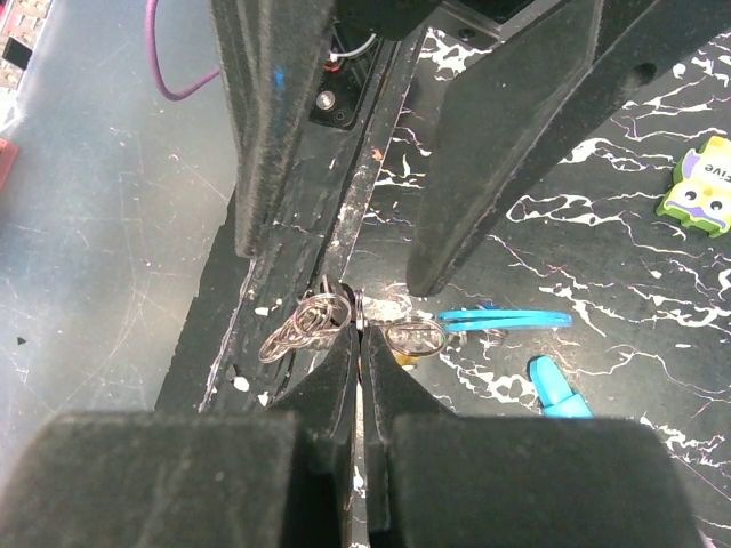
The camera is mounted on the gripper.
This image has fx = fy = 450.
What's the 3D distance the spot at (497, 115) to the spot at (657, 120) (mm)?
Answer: 352
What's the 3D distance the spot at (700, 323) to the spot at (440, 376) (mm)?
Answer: 210
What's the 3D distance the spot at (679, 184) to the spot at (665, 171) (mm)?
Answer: 25
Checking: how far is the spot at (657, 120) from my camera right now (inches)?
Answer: 15.0
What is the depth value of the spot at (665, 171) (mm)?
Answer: 372
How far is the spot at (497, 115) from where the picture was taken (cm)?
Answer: 11.8
